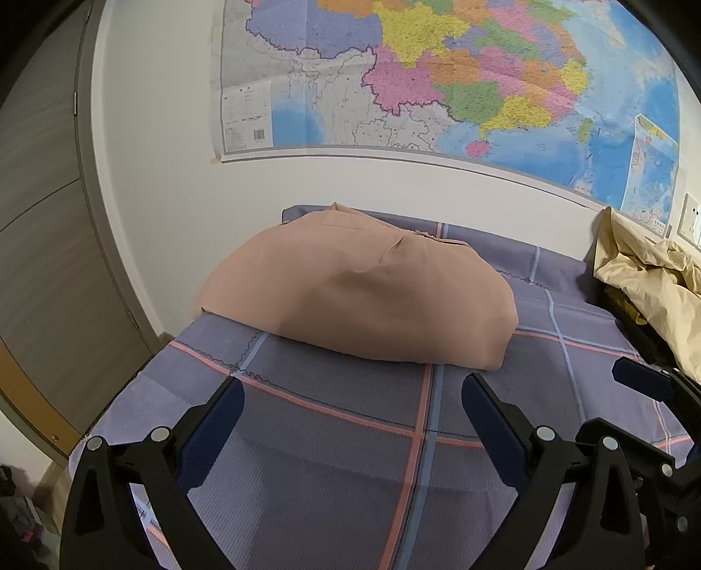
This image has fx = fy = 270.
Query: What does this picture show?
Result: A robot gripper is held over a checked fabric surface with a folded peach-pink cloth item lying on it, in front of a wall with a colourful map.
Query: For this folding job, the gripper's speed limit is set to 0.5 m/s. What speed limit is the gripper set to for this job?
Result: 0.5 m/s
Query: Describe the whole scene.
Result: A folded peach-pink cloth item lies on a purple-blue checked surface with red and light blue stripes, with black gripper fingers in the foreground. A colourful map hangs on the white wall behind, and a grey wood-grain door is on the left. A crumpled pale-yellow cloth sits at the right edge.
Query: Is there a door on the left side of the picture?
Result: Yes, there is.
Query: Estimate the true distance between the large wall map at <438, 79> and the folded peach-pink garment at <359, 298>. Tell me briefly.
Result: Approximately 0.323 meters.
